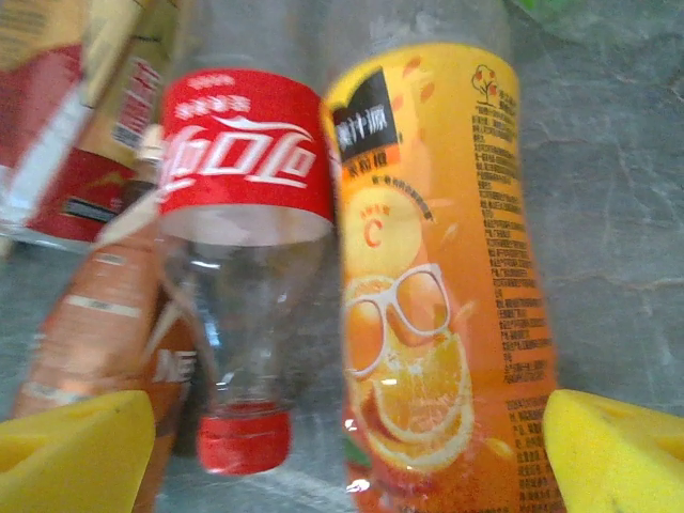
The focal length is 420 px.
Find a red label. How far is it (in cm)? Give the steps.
Pixel: (243, 134)
Edges: (246, 203), (250, 70)
Apparent size = √((250 - 246)² + (203 - 70)²) = 133 px
Actual size ≈ 4.3 cm
Distance = focal length × actual size / apparent size = 420 × 4.3 / 133 = 13.6 cm
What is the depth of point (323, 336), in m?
0.171
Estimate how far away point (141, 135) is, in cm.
18.2
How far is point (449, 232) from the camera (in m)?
0.101
